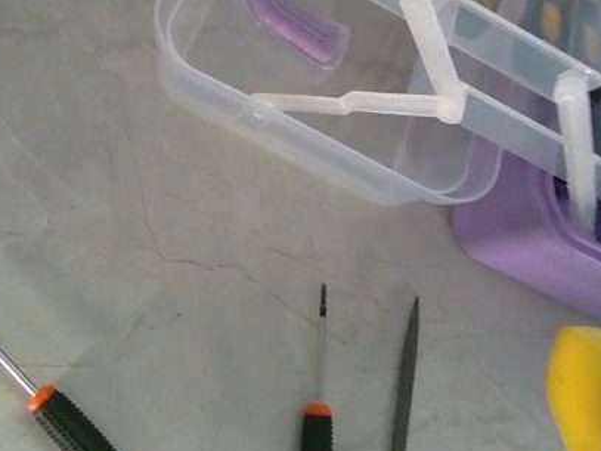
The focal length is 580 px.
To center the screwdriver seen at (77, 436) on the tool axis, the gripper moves 6 cm to the left and 11 cm down.
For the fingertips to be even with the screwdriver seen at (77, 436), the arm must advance 7 cm.
